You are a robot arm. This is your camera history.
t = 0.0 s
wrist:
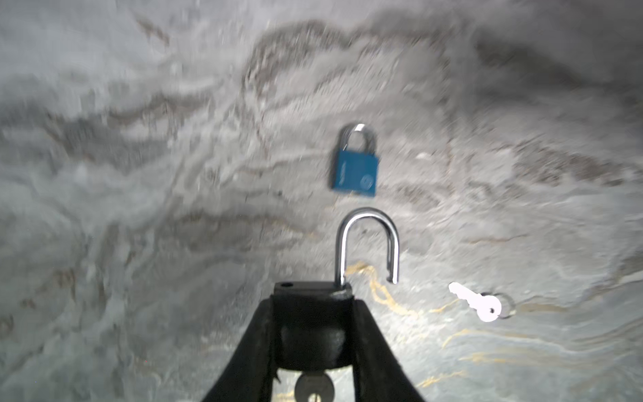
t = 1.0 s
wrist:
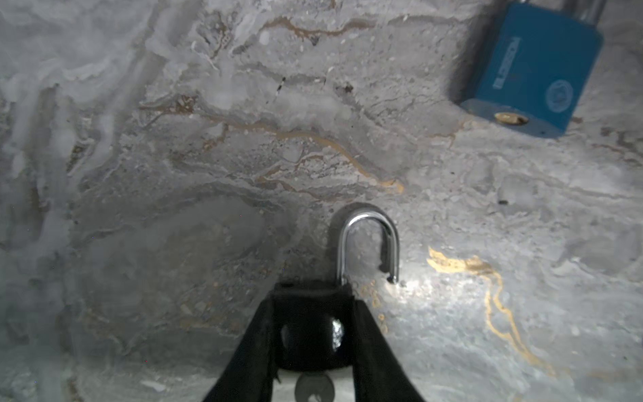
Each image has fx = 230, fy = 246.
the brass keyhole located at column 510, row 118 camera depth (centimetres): 9
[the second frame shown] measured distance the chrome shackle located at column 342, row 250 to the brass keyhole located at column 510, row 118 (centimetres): 8
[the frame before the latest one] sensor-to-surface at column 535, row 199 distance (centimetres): 22
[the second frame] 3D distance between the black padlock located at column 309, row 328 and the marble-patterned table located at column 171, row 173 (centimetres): 8
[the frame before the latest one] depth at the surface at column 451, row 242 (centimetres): 21
